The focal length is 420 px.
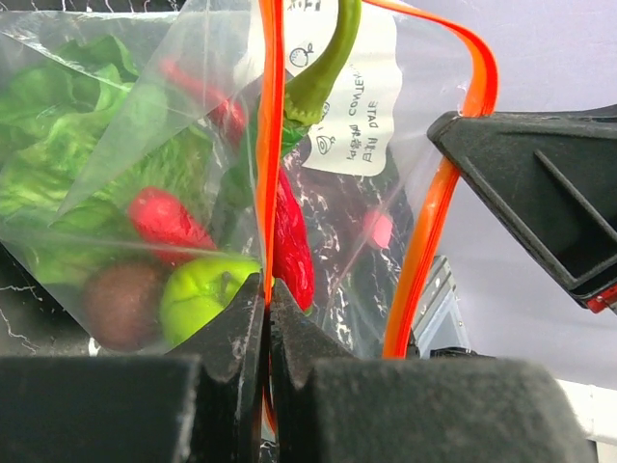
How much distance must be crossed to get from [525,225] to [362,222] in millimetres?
421

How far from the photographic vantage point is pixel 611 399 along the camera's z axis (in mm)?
438

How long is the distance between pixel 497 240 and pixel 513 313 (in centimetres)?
14.6

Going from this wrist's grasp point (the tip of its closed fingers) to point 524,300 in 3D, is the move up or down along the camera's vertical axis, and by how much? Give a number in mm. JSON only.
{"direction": "down", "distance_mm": 96}

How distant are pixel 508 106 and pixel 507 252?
9.31 inches

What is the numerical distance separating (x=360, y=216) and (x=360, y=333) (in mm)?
158

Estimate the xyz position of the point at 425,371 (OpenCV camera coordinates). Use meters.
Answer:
(0.009, 0.011, 0.034)

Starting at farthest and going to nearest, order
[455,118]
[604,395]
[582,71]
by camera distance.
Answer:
1. [582,71]
2. [604,395]
3. [455,118]

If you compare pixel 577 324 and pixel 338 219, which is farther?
pixel 577 324

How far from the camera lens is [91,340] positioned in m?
0.289

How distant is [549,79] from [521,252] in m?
0.265

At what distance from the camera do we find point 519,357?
2.557ft

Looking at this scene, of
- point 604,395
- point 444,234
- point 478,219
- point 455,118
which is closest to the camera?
point 455,118

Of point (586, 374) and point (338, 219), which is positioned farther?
point (586, 374)

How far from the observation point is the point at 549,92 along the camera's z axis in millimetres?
578

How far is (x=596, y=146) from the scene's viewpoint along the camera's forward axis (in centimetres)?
16.1

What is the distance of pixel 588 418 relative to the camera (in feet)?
1.397

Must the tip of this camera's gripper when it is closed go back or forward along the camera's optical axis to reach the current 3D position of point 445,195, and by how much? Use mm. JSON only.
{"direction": "forward", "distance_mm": 26}

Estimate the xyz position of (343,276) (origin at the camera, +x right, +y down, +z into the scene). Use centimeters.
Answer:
(4.4, 5.7, 53.9)

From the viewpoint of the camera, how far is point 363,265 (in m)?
0.578

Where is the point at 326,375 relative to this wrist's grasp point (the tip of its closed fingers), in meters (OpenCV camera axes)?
(0.017, -0.009, -0.115)

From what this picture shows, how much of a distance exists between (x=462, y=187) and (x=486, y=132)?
54.8 centimetres

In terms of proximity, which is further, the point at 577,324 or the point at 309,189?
the point at 577,324

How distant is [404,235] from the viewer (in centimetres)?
68.0

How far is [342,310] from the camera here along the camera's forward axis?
52.7 cm

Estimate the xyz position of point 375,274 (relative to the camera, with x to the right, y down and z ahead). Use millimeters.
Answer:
(93, 61, 599)

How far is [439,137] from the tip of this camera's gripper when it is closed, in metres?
0.086
